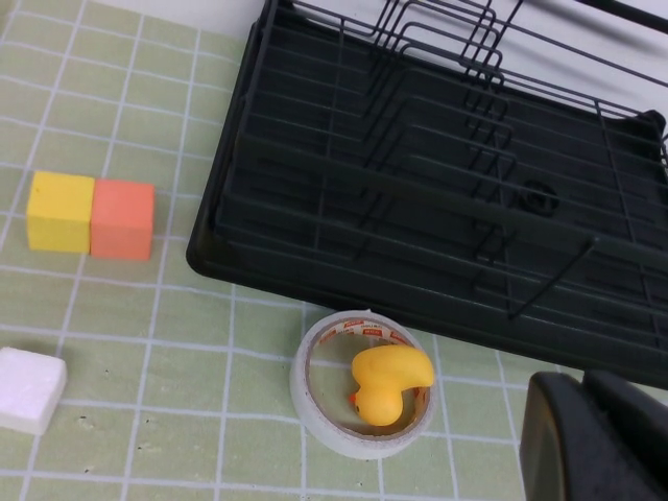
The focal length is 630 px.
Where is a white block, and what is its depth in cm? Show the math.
Pixel: (26, 389)
Endpoints: (19, 431), (35, 353)
Size in the image = sqrt((35 - 19)**2 + (431 - 353)**2) = 80 px
True size ~ 4.2 cm
Depth = focal length * true size / size in the image = 630 * 4.2 / 80 = 33.1 cm
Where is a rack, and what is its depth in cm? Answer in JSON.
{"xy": [438, 199], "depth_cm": 35.5}
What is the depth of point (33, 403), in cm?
33.3
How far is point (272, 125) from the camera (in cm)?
53.3
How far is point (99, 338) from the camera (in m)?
0.39
